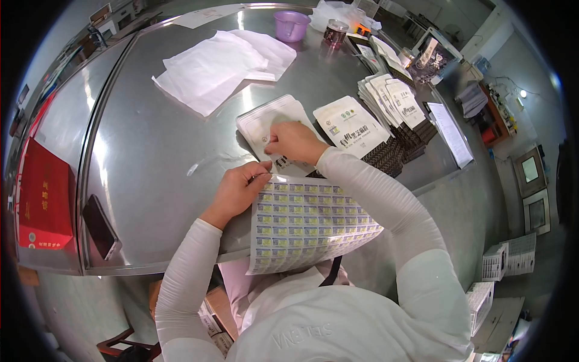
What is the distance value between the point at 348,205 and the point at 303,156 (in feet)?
0.466

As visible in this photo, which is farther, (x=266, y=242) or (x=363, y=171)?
(x=266, y=242)

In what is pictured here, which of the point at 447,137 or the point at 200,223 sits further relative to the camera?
the point at 447,137

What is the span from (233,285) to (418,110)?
2.630 feet

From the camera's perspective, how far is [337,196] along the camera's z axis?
354mm

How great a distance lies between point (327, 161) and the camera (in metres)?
0.277

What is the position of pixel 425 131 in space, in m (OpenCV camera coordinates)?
(0.437, -0.175, 0.457)

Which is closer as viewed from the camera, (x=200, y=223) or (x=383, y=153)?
(x=200, y=223)

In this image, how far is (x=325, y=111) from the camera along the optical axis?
0.416 m

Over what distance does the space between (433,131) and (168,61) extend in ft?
3.084

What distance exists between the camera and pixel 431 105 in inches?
21.94

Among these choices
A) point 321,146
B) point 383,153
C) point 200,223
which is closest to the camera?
point 200,223

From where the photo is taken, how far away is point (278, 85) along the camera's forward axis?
0.456 metres

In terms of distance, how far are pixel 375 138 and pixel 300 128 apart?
232 mm

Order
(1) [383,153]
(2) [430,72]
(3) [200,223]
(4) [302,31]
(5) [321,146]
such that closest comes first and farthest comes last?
(3) [200,223] → (5) [321,146] → (1) [383,153] → (4) [302,31] → (2) [430,72]

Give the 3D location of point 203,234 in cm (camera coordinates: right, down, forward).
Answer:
(-12.6, 7.2, 24.9)

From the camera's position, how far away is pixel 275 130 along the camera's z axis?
33.1cm

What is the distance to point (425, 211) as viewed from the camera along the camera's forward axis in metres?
0.226

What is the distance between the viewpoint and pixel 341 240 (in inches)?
13.69

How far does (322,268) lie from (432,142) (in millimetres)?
1324

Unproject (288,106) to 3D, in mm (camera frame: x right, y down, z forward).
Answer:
(-1, -173, 378)

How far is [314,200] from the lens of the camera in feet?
1.141

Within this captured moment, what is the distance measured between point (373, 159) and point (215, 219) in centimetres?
36.1
